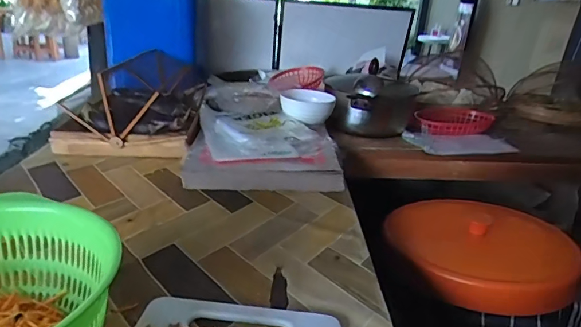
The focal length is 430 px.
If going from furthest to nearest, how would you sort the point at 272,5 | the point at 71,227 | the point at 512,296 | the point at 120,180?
1. the point at 272,5
2. the point at 120,180
3. the point at 512,296
4. the point at 71,227

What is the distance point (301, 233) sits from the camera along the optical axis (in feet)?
2.03

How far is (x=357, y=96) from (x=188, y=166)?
0.41m

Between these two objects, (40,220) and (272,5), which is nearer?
(40,220)

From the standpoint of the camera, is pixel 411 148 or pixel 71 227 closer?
pixel 71 227

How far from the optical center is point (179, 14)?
105.2 cm

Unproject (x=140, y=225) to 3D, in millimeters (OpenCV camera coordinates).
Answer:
(-212, 87, 609)

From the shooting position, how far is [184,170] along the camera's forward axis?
734mm

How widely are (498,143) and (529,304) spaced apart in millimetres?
490

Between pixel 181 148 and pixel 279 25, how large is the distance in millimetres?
681

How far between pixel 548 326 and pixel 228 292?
1.643 feet

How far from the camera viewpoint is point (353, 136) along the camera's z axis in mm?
1028

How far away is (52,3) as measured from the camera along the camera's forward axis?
4.614ft

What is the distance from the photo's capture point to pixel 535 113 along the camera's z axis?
124.6 cm

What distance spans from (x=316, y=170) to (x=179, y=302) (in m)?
0.36

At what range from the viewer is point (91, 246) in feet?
1.29

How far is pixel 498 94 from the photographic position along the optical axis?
1244 millimetres

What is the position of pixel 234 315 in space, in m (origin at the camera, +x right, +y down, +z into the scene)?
(-0.058, 0.157, 0.445)

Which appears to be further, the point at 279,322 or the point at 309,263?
the point at 309,263

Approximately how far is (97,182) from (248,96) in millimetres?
402

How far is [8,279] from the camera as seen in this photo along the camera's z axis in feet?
1.36

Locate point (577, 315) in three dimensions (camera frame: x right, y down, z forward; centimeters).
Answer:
(45.8, 24.1, 68.7)

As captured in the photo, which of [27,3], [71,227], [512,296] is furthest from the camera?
[27,3]
